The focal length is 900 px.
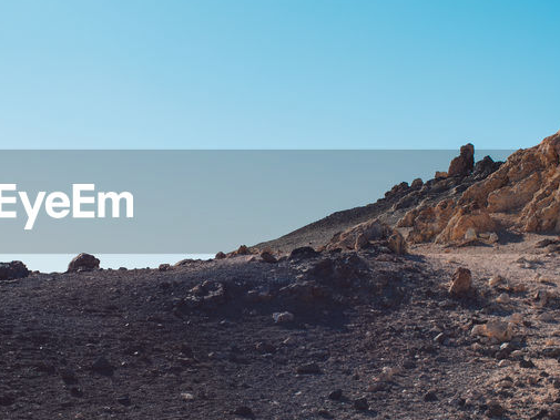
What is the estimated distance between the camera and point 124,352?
1368cm

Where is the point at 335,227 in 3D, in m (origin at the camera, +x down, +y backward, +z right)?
(0.70, -35.23, 2.06)

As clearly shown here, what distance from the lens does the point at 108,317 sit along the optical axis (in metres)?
15.0

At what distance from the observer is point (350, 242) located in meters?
21.0

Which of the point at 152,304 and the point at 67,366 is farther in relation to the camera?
the point at 152,304

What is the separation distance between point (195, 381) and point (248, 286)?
369cm

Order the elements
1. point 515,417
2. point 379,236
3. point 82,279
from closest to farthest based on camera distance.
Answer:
point 515,417
point 82,279
point 379,236

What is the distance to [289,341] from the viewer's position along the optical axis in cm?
1448

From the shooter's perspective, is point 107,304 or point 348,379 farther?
point 107,304

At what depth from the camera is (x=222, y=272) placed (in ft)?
56.1

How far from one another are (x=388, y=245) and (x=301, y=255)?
2.49 m

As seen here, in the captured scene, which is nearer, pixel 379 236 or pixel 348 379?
pixel 348 379

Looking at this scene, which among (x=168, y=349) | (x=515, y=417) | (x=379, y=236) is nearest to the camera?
(x=515, y=417)

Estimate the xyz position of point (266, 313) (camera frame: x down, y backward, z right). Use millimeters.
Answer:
(1785, -15607, -255)

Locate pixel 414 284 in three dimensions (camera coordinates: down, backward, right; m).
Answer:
(1.35, -16.64, 2.37)

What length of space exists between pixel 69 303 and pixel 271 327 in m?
3.59

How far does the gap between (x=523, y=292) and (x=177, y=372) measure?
656cm

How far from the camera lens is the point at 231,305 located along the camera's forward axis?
51.9 feet

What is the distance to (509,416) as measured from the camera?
467 inches

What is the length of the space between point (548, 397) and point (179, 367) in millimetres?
5092

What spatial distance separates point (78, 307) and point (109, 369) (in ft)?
8.58

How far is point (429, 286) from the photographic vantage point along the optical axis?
1657 cm

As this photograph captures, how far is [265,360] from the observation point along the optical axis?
13.9m
